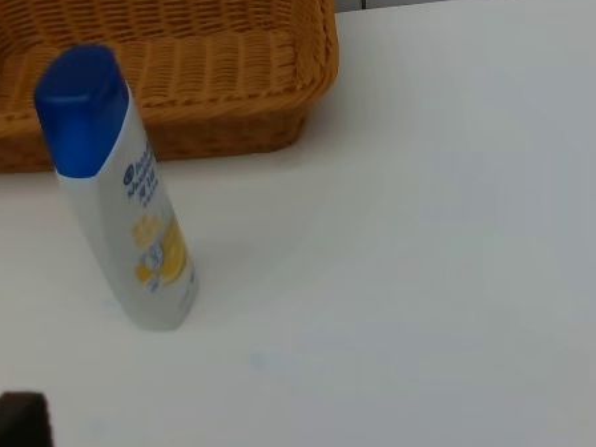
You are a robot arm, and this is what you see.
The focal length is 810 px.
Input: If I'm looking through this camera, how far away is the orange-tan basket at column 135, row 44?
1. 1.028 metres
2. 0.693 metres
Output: 2
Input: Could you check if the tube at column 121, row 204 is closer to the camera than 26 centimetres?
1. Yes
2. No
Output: 2
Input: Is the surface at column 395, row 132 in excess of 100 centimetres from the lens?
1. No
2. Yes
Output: 1
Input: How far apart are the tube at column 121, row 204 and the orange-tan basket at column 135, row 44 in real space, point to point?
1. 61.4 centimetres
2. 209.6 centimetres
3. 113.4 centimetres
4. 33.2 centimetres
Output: 4
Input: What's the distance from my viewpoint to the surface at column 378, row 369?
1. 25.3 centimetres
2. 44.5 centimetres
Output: 2
